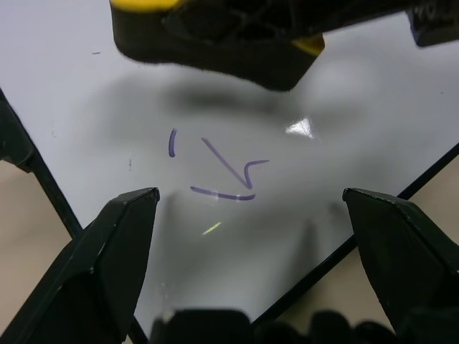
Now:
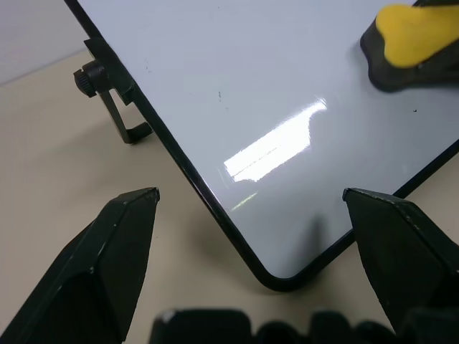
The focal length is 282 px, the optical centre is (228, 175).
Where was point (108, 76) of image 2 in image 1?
[5, 143]
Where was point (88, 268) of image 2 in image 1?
on the gripper
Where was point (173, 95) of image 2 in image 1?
[77, 165]
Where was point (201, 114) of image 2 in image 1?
[107, 186]
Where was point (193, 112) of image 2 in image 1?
[97, 184]
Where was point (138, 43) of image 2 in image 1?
[45, 105]
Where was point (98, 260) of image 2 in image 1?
on the gripper
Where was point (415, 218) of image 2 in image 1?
on the gripper
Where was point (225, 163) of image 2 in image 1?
hidden
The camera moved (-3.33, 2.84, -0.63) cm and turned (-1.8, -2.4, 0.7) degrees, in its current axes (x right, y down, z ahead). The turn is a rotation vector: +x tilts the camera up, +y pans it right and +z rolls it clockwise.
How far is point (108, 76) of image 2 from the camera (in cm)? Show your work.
Match in image 1: (5, 143)
Lens distortion: small
Without the rotation = (5, 143) rotated by (1.8, 2.4, -0.7) degrees = (22, 138)
Shift in x = 22 - 108 = -86 px
Pixels from centre = 22 - 228 = -206 px
Depth = (focal length · move right - pixels from centre · move ahead) / shift = (282 · (-3.33) - (-206) · (-0.63)) / (-86) = (-939.06 - 129.78) / (-86) = -1068.84 / (-86) = 12.4 cm
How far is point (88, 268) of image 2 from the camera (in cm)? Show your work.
Match in image 1: it moves with the camera, so can't triangulate
Depth by eye ≈ 5.9 cm
